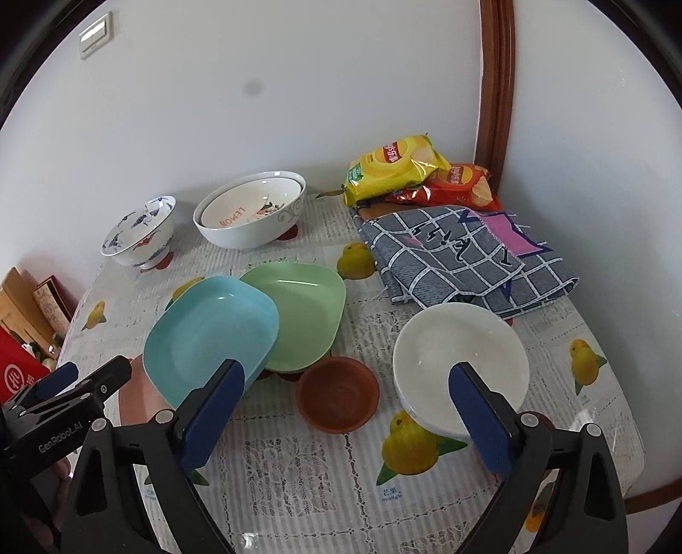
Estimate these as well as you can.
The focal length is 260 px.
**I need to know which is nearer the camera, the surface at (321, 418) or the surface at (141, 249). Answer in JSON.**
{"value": "surface at (321, 418)"}

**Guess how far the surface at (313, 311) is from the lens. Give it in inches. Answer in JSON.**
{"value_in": 12.0}

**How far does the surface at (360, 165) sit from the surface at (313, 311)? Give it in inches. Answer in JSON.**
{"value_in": 10.8}

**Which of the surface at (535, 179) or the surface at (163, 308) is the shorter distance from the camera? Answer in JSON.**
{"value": "surface at (163, 308)"}

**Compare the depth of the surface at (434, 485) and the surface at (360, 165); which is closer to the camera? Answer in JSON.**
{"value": "surface at (434, 485)"}

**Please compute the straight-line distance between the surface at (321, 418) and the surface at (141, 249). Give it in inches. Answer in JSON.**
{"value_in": 15.2}

